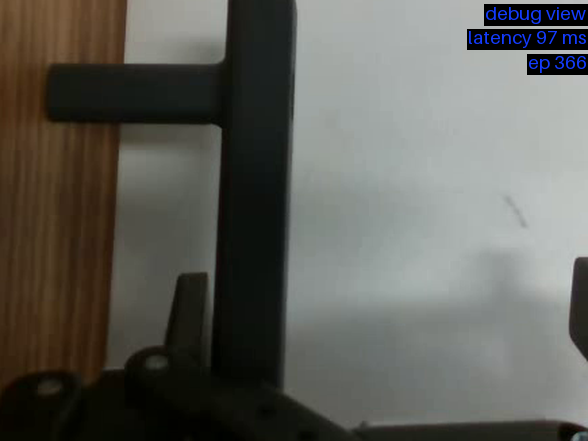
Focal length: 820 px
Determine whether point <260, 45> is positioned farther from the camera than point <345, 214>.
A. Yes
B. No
B
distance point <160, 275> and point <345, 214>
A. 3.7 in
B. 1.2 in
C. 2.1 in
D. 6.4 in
C
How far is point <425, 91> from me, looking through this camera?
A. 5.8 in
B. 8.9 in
B
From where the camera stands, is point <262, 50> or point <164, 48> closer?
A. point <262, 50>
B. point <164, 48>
A
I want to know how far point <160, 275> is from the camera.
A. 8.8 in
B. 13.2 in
A
